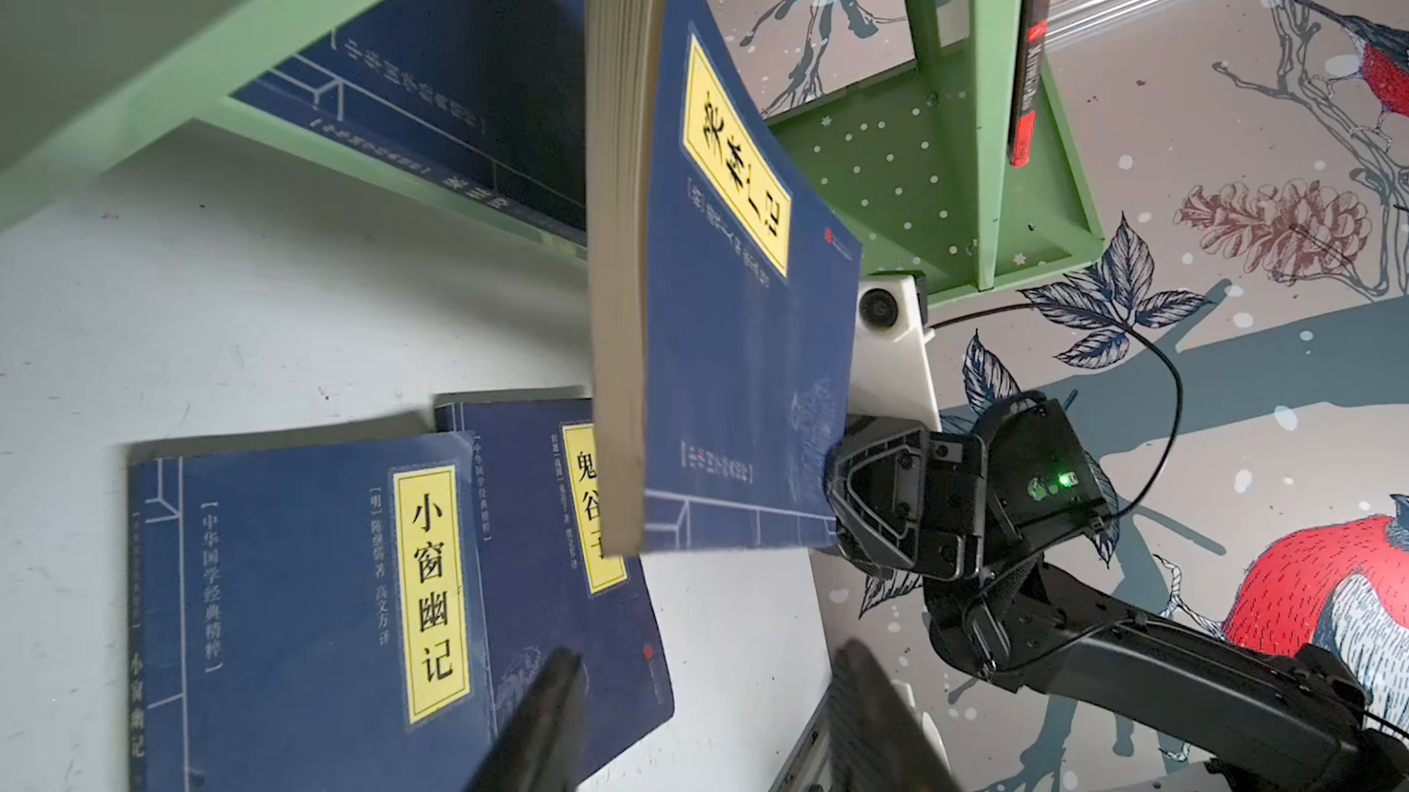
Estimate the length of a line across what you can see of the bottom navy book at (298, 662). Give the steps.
True size ≈ 15.4 cm
Edge pixels: (128, 665), (513, 659)
Size in the image = √((513 - 128)² + (665 - 659)²) = 385 px
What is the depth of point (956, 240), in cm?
52.8
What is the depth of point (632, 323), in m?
0.128
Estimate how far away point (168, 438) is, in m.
0.212
